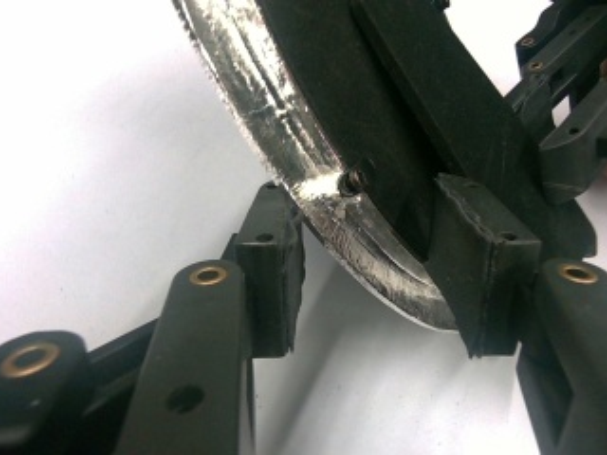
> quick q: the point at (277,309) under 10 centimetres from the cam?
yep
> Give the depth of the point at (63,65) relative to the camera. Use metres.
0.175 metres
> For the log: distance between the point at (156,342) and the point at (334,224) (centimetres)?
4.6 centimetres
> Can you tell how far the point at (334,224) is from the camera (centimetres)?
9.4 centimetres
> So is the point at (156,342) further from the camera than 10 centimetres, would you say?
nope
